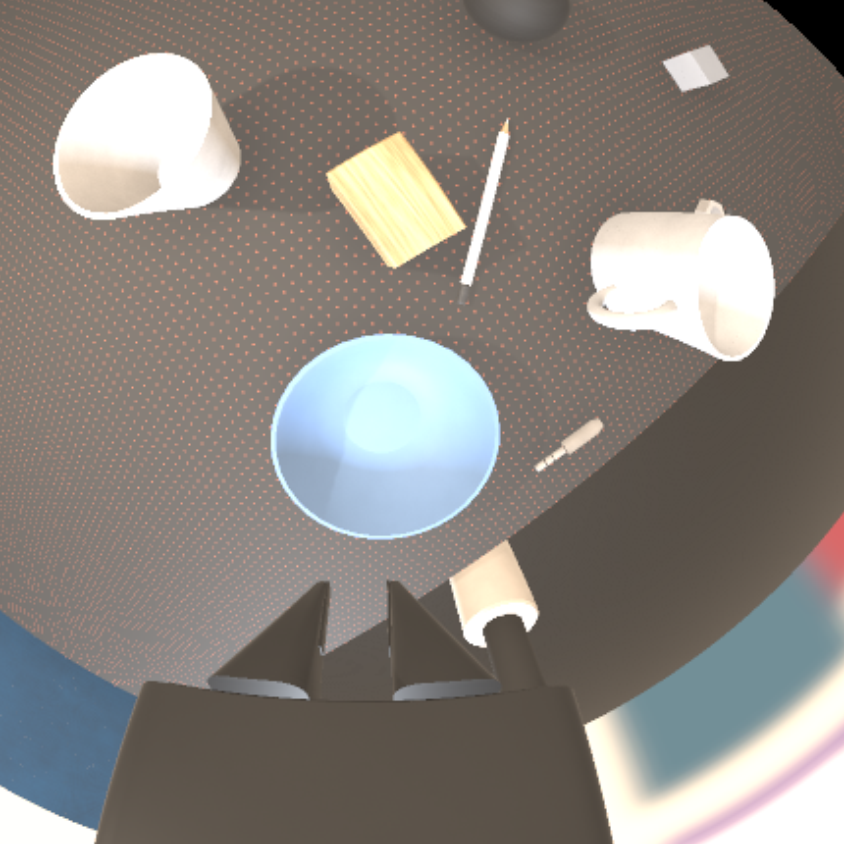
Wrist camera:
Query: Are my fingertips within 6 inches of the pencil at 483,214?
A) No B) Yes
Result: A) No
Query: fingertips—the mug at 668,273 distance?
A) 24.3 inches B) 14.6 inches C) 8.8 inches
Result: C) 8.8 inches
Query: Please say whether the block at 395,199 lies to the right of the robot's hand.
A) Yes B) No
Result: A) Yes
